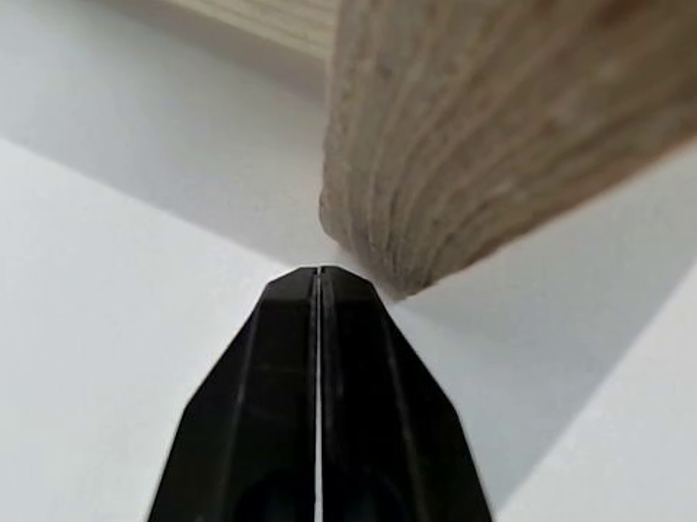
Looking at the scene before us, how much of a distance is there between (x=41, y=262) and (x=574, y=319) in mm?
125

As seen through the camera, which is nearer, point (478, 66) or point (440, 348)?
point (478, 66)

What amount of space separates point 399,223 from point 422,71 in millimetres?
25

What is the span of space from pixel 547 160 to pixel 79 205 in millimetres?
107

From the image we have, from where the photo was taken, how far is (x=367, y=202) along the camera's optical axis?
79 mm

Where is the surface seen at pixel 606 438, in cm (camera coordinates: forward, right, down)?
(9.0, 5.1, 3.5)

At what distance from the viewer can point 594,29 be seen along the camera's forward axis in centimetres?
4.9

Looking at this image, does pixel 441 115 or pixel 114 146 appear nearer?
pixel 441 115

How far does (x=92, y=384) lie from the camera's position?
0.306 ft

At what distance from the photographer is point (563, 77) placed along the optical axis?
0.06 metres

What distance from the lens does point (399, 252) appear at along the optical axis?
0.281ft

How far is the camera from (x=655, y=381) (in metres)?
0.09

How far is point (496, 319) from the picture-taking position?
0.10m

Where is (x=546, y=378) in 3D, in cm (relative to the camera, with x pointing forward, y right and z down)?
(9.4, 4.1, 2.4)

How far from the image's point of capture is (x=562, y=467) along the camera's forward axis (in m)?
0.09

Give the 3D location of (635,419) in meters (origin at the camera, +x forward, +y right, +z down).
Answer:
(0.092, 0.057, 0.032)

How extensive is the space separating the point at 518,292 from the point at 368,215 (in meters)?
0.04

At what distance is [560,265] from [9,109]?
0.15 m

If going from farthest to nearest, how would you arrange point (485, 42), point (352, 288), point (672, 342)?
point (672, 342) > point (352, 288) > point (485, 42)

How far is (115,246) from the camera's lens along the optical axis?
0.346ft

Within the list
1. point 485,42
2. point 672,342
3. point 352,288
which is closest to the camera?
point 485,42

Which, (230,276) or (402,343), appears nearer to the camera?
(402,343)
